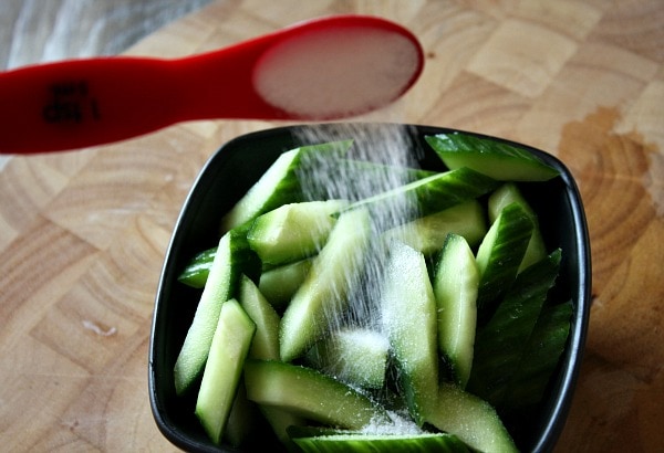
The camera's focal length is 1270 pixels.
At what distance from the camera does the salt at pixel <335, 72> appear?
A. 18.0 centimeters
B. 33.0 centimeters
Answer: B.
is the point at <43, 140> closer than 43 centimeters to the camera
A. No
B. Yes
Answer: B.
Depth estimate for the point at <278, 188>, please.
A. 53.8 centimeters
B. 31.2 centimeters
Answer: B.
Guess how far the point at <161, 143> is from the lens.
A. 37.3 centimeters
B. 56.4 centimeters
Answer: A.
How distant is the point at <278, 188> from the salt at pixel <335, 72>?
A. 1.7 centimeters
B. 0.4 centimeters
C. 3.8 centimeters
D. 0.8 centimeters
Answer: C.
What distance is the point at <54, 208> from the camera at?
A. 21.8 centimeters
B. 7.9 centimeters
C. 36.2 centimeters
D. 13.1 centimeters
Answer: C.
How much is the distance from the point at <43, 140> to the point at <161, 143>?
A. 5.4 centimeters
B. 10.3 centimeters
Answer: A.
